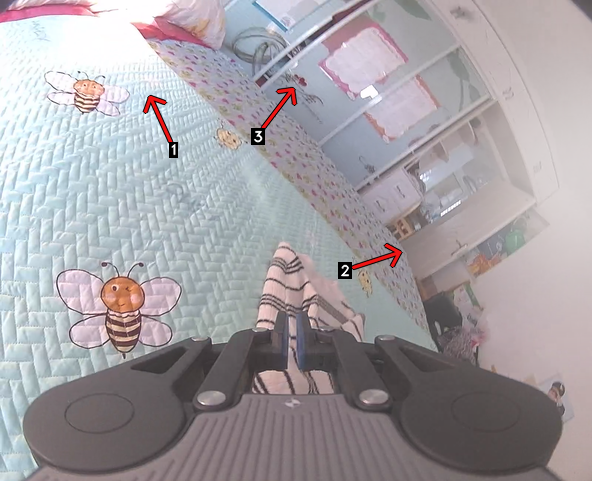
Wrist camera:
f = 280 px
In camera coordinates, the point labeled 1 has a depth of 48 cm.
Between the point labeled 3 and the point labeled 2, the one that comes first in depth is the point labeled 2.
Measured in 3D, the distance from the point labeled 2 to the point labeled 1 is 150 cm.
